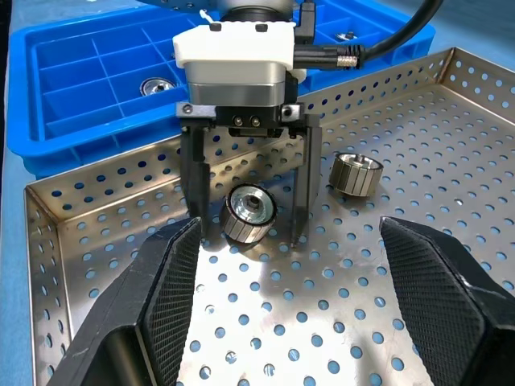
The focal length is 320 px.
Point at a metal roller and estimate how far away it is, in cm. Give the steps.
Location: (356, 173)
Edges: (332, 168), (377, 181)
Apparent span = sqrt((377 - 332)^2 + (181 - 168)^2) = 47 px
Actual span: about 3.2 cm
Depth = focal length * actual span / apparent span = 320 * 3.2 / 47 = 21.8 cm
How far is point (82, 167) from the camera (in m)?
0.206
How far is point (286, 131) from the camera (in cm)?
28.2
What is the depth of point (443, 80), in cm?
33.2
